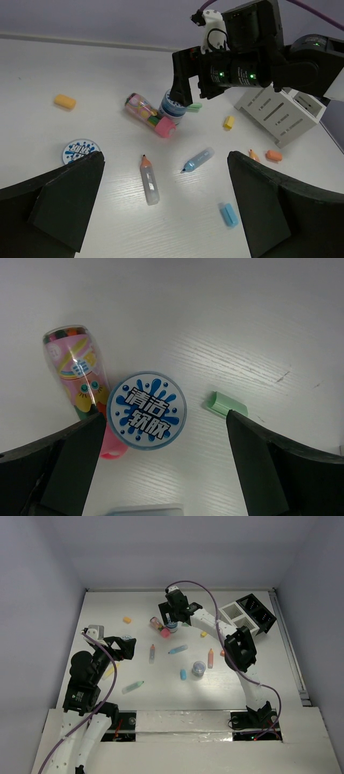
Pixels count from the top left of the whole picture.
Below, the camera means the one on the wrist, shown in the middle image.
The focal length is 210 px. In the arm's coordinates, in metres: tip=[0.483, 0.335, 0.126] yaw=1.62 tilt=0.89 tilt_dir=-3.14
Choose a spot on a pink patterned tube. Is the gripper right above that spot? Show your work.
Pink patterned tube: at (80, 374)
Spot straight below the gripper: (165, 413)
Offset right in the image ~ -0.074 m
Offset up in the image ~ 0.033 m
Image right, in the arm's axes = (cos(yaw), sin(yaw)) = (cos(1.62), sin(1.62)) = (-0.049, 0.999)
Image up, in the arm's axes = (-sin(yaw), cos(yaw)) = (-0.999, -0.049)
Move = offset right * image right + offset up * image up = -0.074 * (-0.049, 0.999) + 0.033 * (-0.999, -0.049) = (-0.029, -0.076) m
New position = tip + move = (0.483, 0.335) + (-0.029, -0.076) = (0.454, 0.259) m
Distance to move = sqrt((-0.029)**2 + (-0.076)**2) = 0.081 m
Lined up (within 0.02 m)? 0.081 >= 0.02, so no
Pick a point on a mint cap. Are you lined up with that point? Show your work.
Mint cap: at (225, 405)
Spot straight below the gripper: (165, 413)
Offset right in the image ~ 0.063 m
Offset up in the image ~ 0.002 m
Image right, in the arm's axes = (cos(yaw), sin(yaw)) = (cos(1.62), sin(1.62)) = (-0.049, 0.999)
Image up, in the arm's axes = (-sin(yaw), cos(yaw)) = (-0.999, -0.049)
Move = offset right * image right + offset up * image up = 0.063 * (-0.049, 0.999) + 0.002 * (-0.999, -0.049) = (-0.005, 0.063) m
New position = tip + move = (0.483, 0.335) + (-0.005, 0.063) = (0.478, 0.398) m
Distance to move = sqrt((-0.005)**2 + 0.063**2) = 0.063 m
Lined up (within 0.02 m)? 0.063 >= 0.02, so no
